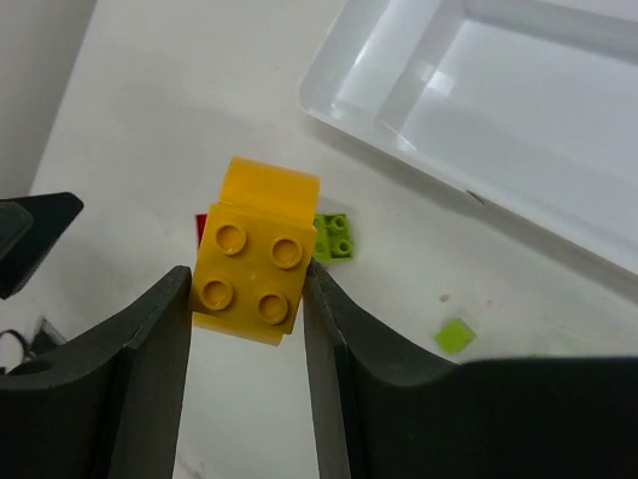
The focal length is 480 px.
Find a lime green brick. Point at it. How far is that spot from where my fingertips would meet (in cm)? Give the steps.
Where the fingertips would meet: pixel (248, 273), depth ≈ 14.9 cm
Lime green brick: pixel (457, 334), depth ≈ 25.5 cm
Ahead = object depth - fingertip depth = 25.5 - 14.9 = 10.6 cm
Right of the fingertips ≈ 10.9 cm
Down from the fingertips ≈ 4.7 cm
Total distance = √(ahead² + right² + down²) = √(10.6² + 10.9² + 4.7²) = 15.9 cm
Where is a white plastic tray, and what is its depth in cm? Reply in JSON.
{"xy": [484, 54], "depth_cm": 28.5}
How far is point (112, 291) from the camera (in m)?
0.472
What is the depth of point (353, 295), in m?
0.313
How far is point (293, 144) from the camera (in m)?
0.366
